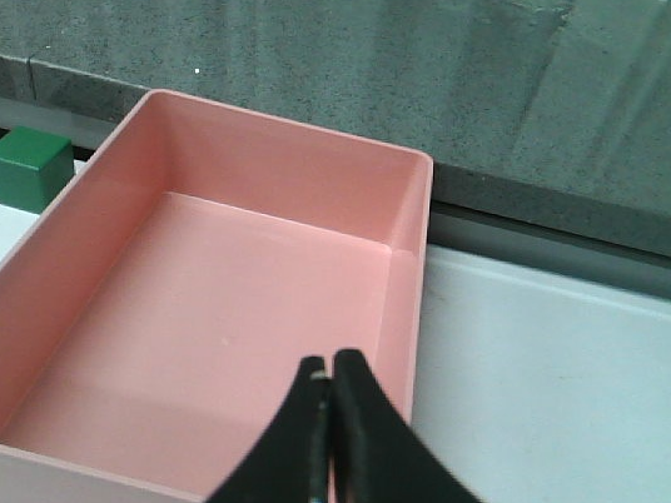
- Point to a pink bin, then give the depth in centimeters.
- (413, 259), 43 centimeters
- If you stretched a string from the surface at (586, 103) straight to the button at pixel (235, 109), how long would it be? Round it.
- No button visible
